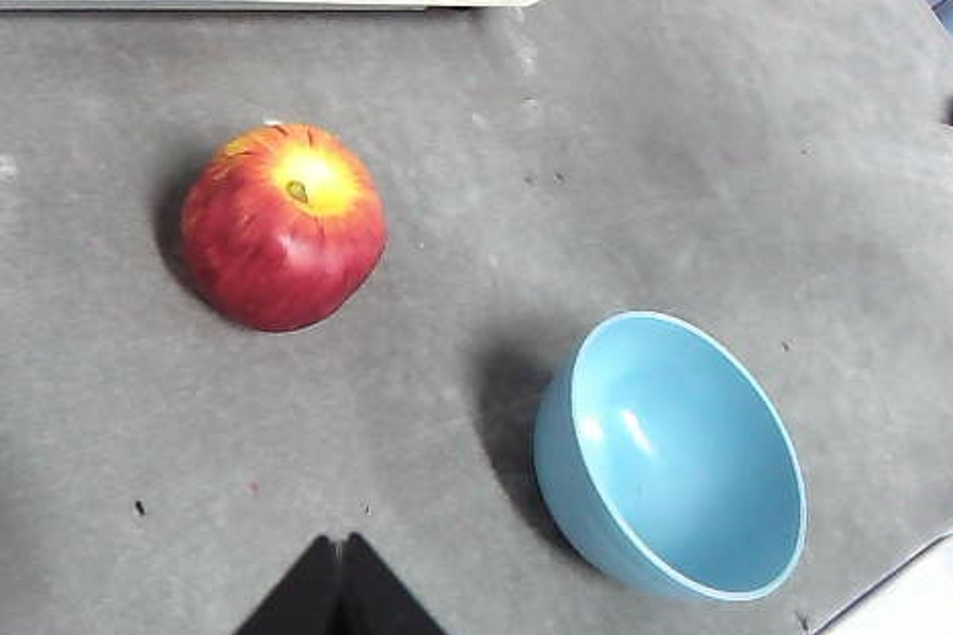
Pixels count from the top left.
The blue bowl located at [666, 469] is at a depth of 42.7 centimetres.
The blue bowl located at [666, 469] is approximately 11.5 centimetres in width.
